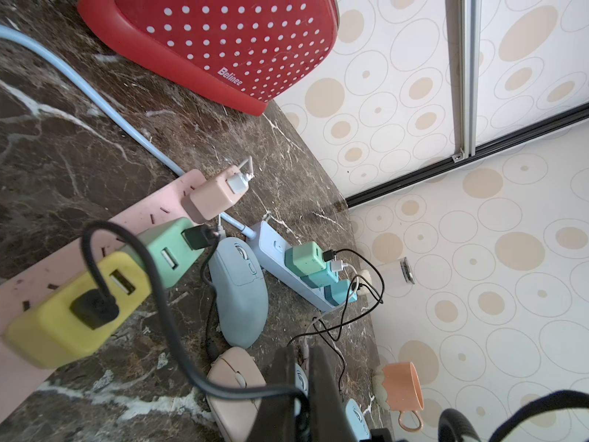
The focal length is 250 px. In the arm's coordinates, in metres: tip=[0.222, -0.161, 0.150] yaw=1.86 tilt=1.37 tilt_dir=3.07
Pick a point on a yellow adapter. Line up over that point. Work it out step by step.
Yellow adapter: at (52, 338)
Where the gripper would land: (94, 391)
Gap right in the image: about -0.053 m
Gap up in the image: about 0.005 m
Image right, in the arm's axes = (cos(yaw), sin(yaw)) = (cos(1.86), sin(1.86)) = (-0.285, 0.958)
Image up, in the arm's axes = (-sin(yaw), cos(yaw)) = (-0.958, -0.285)
Move = gap right * image right + gap up * image up = -0.053 * (-0.285, 0.958) + 0.005 * (-0.958, -0.285) = (0.010, -0.052) m
Goal = tip + move = (0.222, -0.161) + (0.010, -0.052) = (0.232, -0.213) m
Length of the move = sqrt(0.010^2 + (-0.052)^2) = 0.053 m
Lined up to begin with (within 0.02 m)? 0.053 >= 0.02, so no
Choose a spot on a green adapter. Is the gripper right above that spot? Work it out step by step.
Green adapter: at (172, 253)
Where the gripper would land: (94, 391)
Gap right in the image: about -0.023 m, ignoring height (the point only appears right of the landing spot because of the viewpoint)
Gap up in the image: about 0.055 m
Image right, in the arm's axes = (cos(yaw), sin(yaw)) = (cos(1.86), sin(1.86)) = (-0.285, 0.958)
Image up, in the arm's axes = (-sin(yaw), cos(yaw)) = (-0.958, -0.285)
Move = gap right * image right + gap up * image up = -0.023 * (-0.285, 0.958) + 0.055 * (-0.958, -0.285) = (-0.046, -0.038) m
Goal = tip + move = (0.222, -0.161) + (-0.046, -0.038) = (0.176, -0.199) m
Length of the move = sqrt((-0.046)^2 + (-0.038)^2) = 0.060 m
Lined up (within 0.02 m)? 0.060 >= 0.02, so no
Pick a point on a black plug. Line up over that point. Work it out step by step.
Black plug: at (96, 309)
Where the gripper would land: (94, 391)
Gap right in the image: about -0.050 m
Gap up in the image: about 0.014 m
Image right, in the arm's axes = (cos(yaw), sin(yaw)) = (cos(1.86), sin(1.86)) = (-0.285, 0.958)
Image up, in the arm's axes = (-sin(yaw), cos(yaw)) = (-0.958, -0.285)
Move = gap right * image right + gap up * image up = -0.050 * (-0.285, 0.958) + 0.014 * (-0.958, -0.285) = (0.001, -0.052) m
Goal = tip + move = (0.222, -0.161) + (0.001, -0.052) = (0.223, -0.213) m
Length of the move = sqrt(0.001^2 + (-0.052)^2) = 0.052 m
Lined up to begin with (within 0.02 m)? 0.052 >= 0.02, so no
